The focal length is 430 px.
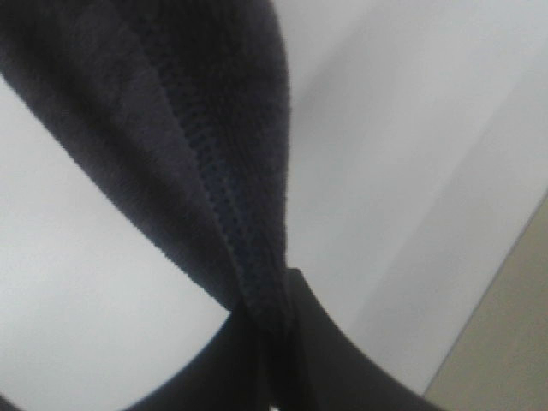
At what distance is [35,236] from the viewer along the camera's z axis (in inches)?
12.76

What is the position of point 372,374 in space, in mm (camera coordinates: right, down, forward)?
(16, 30, 71)

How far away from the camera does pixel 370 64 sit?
391 mm

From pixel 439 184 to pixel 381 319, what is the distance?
0.438ft

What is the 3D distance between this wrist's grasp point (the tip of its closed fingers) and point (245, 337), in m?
0.039

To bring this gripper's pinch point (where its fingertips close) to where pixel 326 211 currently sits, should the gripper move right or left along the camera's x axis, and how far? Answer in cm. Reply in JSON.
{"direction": "right", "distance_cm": 4.5}

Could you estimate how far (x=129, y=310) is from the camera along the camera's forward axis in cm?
33.3

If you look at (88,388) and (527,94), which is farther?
(527,94)

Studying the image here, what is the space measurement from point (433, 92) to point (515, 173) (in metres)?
0.110

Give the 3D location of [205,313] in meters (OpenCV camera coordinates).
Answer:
(-0.055, 0.098, 0.343)

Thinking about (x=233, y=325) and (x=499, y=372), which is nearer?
(x=233, y=325)

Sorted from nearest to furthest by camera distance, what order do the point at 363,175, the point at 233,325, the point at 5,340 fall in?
the point at 233,325
the point at 5,340
the point at 363,175

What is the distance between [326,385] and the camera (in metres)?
0.066

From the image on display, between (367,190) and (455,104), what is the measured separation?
12.2cm

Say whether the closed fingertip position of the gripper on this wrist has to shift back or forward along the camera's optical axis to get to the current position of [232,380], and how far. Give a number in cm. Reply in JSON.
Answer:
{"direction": "back", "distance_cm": 5.3}

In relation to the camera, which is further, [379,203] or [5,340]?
[379,203]

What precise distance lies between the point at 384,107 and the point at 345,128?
0.143 feet

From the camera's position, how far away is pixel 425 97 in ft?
1.310

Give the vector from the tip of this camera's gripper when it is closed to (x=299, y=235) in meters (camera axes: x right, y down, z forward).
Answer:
(0.021, 0.007, 0.245)

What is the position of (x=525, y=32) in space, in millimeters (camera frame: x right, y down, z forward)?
(247, -156, 426)

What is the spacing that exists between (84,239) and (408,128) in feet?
0.954

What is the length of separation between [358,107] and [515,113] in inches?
6.28

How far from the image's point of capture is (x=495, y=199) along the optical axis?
405 millimetres

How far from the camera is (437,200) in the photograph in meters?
0.393

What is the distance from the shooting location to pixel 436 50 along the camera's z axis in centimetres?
40.5

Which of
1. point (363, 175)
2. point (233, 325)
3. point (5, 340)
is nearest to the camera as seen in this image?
point (233, 325)

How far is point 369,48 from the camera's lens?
0.391m
